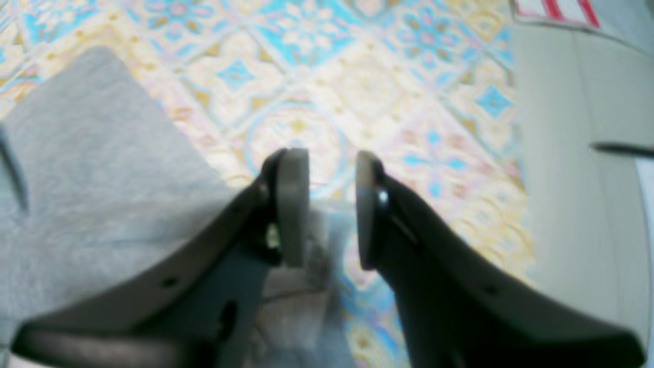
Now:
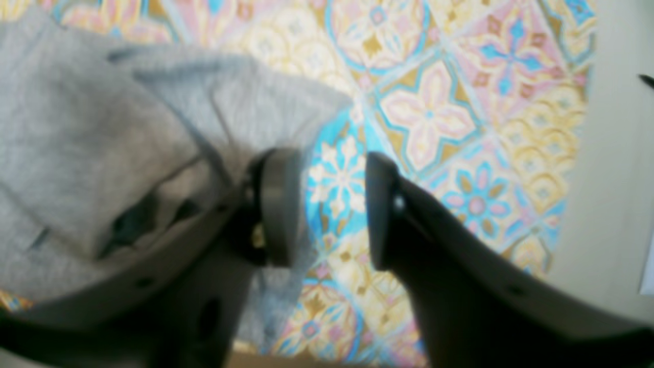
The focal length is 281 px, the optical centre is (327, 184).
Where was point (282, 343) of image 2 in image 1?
out of view
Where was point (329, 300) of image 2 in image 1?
out of view
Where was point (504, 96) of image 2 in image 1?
[458, 204]
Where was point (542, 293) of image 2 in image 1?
on the gripper
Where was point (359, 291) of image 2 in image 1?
out of view
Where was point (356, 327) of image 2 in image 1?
out of view
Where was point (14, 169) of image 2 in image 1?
out of view
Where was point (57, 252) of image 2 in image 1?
out of view
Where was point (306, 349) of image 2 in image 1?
out of view
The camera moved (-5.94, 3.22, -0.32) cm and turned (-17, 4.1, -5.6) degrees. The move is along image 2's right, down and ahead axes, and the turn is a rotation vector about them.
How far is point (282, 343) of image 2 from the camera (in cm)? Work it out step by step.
In image 1: out of view, so can't triangulate
Depth ≈ 23.1 cm
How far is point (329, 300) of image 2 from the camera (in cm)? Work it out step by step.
In image 1: out of view, so can't triangulate
Depth ≈ 23.4 cm
